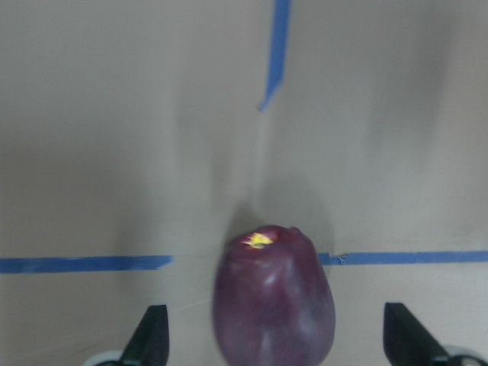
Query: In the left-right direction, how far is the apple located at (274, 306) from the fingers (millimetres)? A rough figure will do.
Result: right 2 mm
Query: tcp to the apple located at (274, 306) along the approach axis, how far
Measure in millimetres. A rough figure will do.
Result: roughly 19 mm
